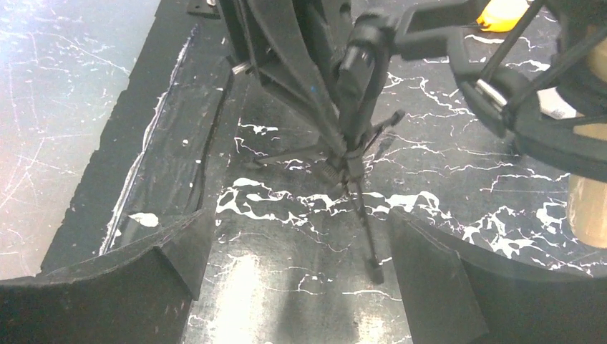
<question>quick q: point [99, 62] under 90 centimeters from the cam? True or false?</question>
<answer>True</answer>
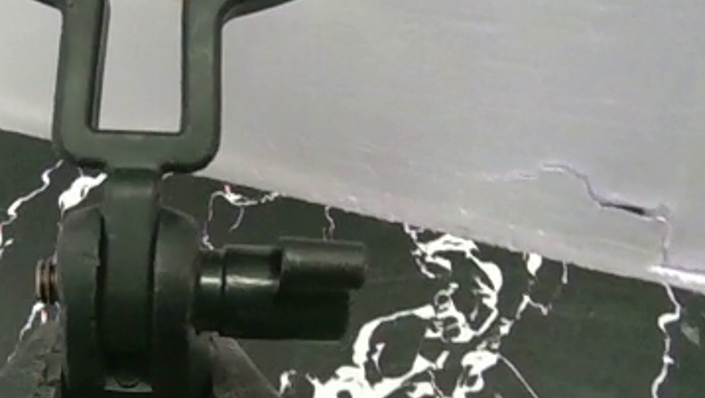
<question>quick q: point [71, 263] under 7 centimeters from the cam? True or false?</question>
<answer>False</answer>
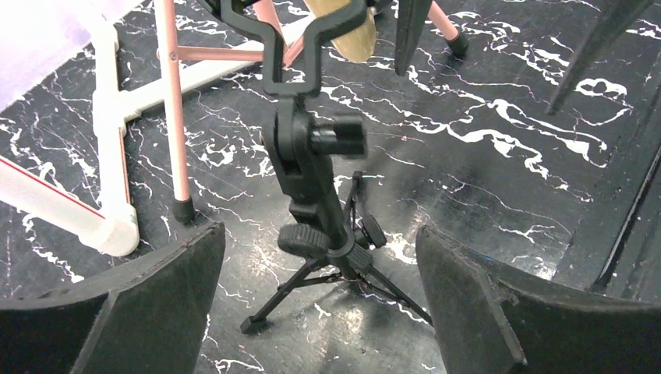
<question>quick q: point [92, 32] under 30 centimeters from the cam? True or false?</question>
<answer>False</answer>
